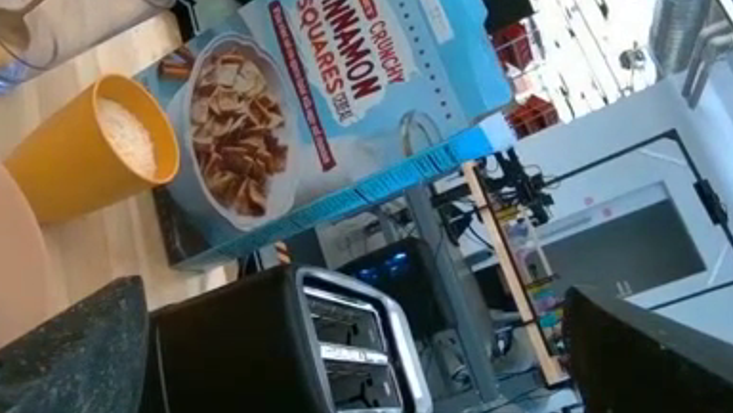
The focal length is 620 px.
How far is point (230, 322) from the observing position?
38.6 cm

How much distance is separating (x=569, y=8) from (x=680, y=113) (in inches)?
39.87

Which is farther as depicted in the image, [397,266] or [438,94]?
[397,266]

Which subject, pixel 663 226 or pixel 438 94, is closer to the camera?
pixel 438 94

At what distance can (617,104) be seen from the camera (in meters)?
4.27

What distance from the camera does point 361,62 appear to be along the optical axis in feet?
1.61

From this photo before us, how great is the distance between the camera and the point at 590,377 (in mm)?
104

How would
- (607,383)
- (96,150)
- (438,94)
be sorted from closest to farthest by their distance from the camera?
1. (607,383)
2. (96,150)
3. (438,94)

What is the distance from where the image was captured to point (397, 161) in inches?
18.52

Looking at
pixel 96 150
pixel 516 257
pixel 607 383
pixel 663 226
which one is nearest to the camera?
pixel 607 383

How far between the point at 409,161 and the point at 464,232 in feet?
9.77

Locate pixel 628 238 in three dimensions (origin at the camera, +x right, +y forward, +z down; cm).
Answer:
(169.2, 413.3, 20.5)

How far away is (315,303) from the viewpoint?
41.3 cm

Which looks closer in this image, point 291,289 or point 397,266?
point 291,289

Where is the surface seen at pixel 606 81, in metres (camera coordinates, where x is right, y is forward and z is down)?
(1.607, 4.302, -0.843)

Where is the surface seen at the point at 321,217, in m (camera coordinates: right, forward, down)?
(-0.038, 0.514, 0.009)

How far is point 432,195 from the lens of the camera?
3.38m

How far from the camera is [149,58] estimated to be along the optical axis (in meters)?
0.64

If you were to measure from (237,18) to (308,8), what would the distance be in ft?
0.23

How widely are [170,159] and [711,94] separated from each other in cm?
444.9

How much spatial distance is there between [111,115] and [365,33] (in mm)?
207

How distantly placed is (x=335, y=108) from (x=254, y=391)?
0.23 m

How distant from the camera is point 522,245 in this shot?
121.96 inches
